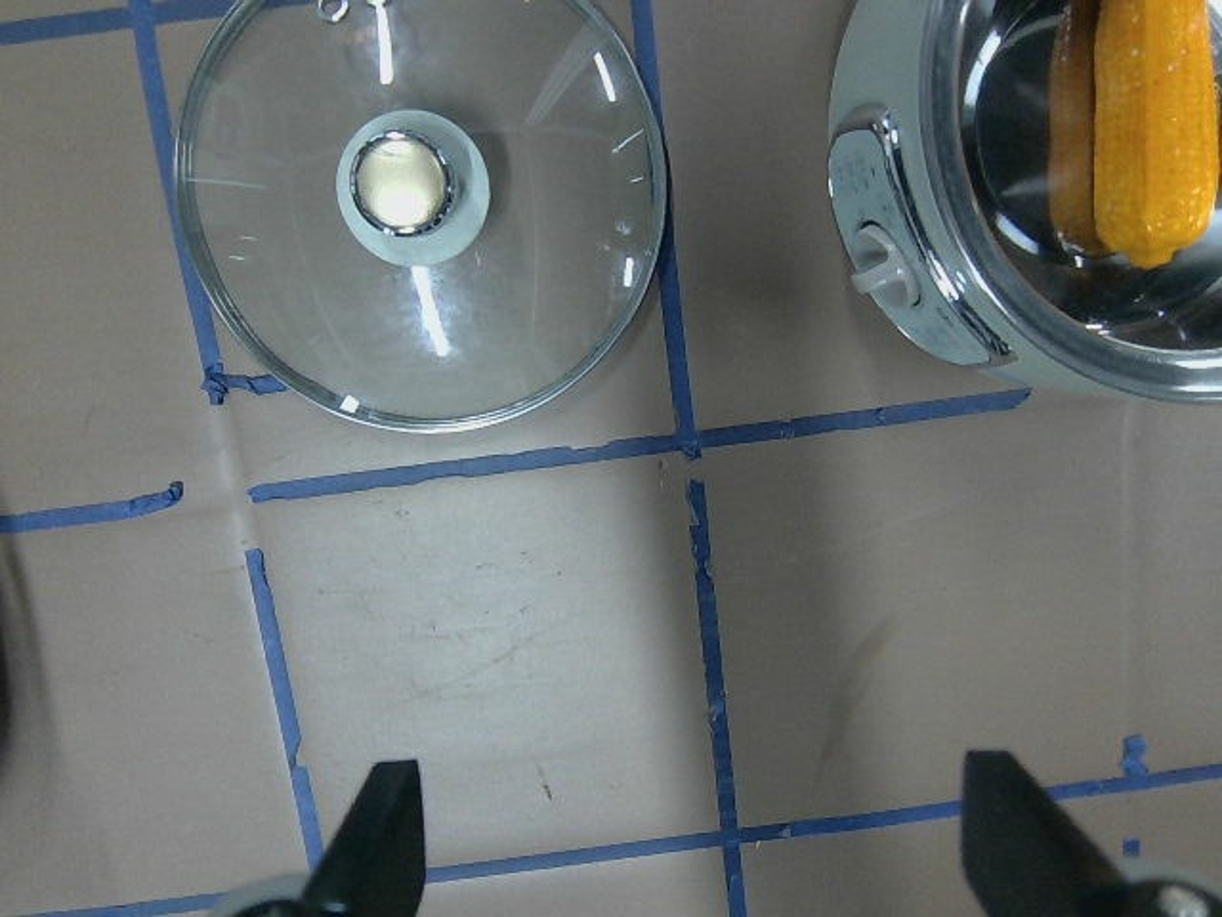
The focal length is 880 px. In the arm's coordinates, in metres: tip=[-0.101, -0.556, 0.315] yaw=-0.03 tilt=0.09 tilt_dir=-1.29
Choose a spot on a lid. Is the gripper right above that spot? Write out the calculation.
Lid: pixel (287, 287)
Where the gripper would land: (623, 458)
Offset right in the image ≈ -0.169 m
Offset up in the image ≈ 0.090 m
Image right, in the arm's axes = (cos(yaw), sin(yaw)) = (cos(-0.03), sin(-0.03)) = (1.000, -0.030)
Image up, in the arm's axes = (-sin(yaw), cos(yaw)) = (0.030, 1.000)
Move = offset right × image right + offset up × image up = -0.169 × (1.000, -0.030) + 0.090 × (0.030, 1.000) = (-0.166, 0.095) m
Target = tip + move = (-0.101, -0.556) + (-0.166, 0.095) = (-0.267, -0.461) m
Length of the move = √((-0.166)² + 0.095²) = 0.191 m
Lined up (within 0.02 m)? 0.191 ≥ 0.02, so no
